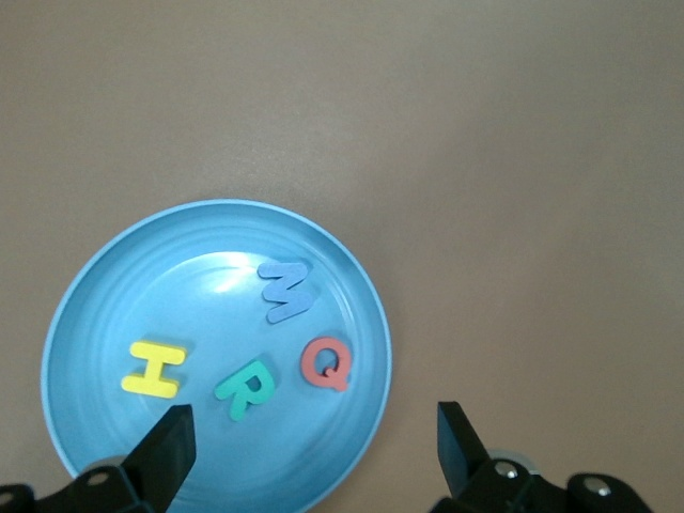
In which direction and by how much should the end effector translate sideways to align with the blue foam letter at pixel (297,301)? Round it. 2 centimeters left
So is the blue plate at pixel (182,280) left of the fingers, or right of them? left
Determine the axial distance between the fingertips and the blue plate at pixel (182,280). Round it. about 10 centimeters
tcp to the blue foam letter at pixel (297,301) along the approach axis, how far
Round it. about 11 centimeters
